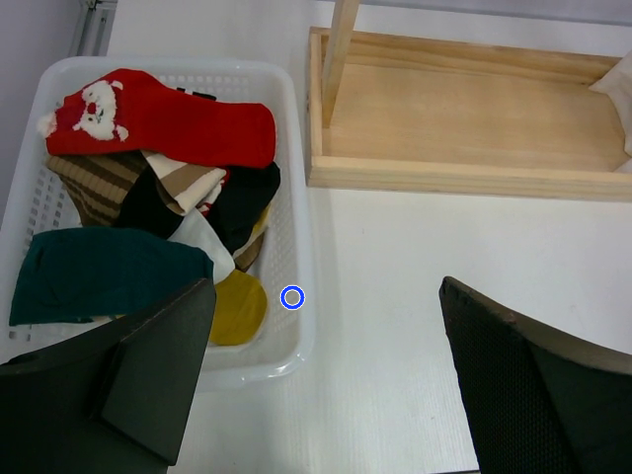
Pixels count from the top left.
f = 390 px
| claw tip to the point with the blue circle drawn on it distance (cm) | 21.5 |
